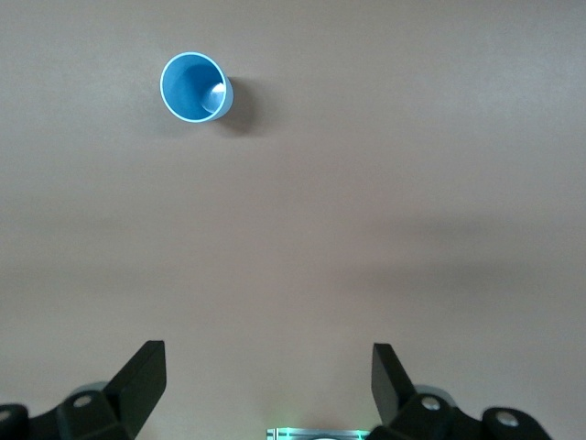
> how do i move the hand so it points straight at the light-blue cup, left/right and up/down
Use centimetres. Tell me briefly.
12.7 cm left and 20.7 cm up in the gripper frame.
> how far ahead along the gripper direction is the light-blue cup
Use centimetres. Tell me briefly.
36.9 cm more.
